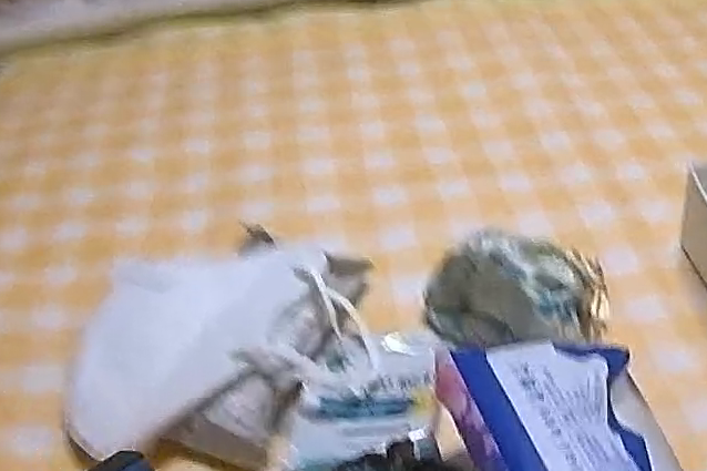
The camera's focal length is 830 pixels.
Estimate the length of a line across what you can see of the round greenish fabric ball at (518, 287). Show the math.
Physical size ≈ 9.2 cm
Edges: (425, 290), (605, 285)
Size in pixels = √((605 − 425)² + (290 − 285)²) = 180 px
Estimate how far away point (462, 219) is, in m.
0.488
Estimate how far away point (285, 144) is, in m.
0.548
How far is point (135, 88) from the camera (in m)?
0.619
